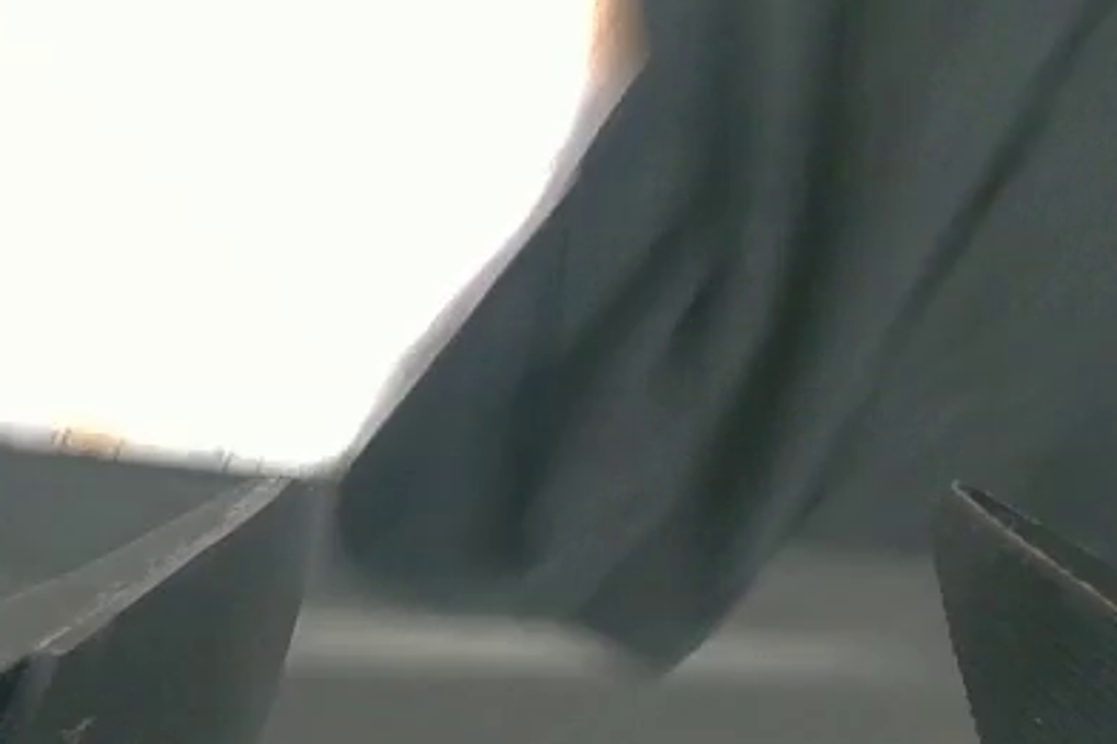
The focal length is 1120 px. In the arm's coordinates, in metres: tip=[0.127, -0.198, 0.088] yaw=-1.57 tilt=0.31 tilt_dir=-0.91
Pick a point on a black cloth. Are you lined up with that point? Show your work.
Black cloth: pixel (1095, 21)
Going straight down, the gripper lands at: (512, 210)
Gap right in the image ≈ 0.112 m
Gap up in the image ≈ 0.028 m
Image right, in the arm's axes = (cos(yaw), sin(yaw)) = (cos(-1.57), sin(-1.57)) = (0.001, -1.000)
Image up, in the arm's axes = (-sin(yaw), cos(yaw)) = (1.000, 0.001)
Move = gap right · image right + gap up · image up = 0.112 · (0.001, -1.000) + 0.028 · (1.000, 0.001) = (0.028, -0.112) m
Goal = tip + move = (0.127, -0.198) + (0.028, -0.112) = (0.155, -0.310) m
Distance to move = √(0.028² + (-0.112)²) = 0.115 m
Lined up (within 0.02 m)? 0.115 ≥ 0.02, so no
